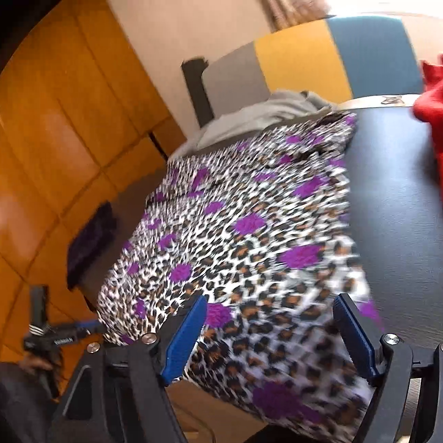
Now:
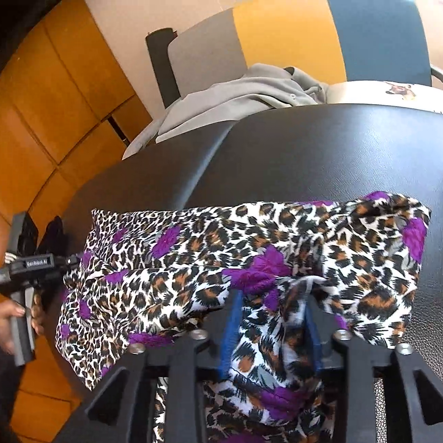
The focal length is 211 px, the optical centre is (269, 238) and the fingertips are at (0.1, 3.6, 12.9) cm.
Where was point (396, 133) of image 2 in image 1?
[380, 129]
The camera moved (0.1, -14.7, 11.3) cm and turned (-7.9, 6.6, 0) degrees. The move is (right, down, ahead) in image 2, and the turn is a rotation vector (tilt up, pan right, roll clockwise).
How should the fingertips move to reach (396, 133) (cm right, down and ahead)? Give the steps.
Match in image 1: (380, 129)
Lens distortion: too large to triangulate
Depth ≈ 20.6 cm
Right of the camera ≈ 16.1 cm
Down from the camera ≈ -13.4 cm
From the fingertips = (right, down, depth) - fingertips = (16.1, -13.4, 20.6) - (0.1, 3.6, 12.9) = (16.0, -17.0, 7.7) cm
If I closed now, would that point be between the fingertips? no
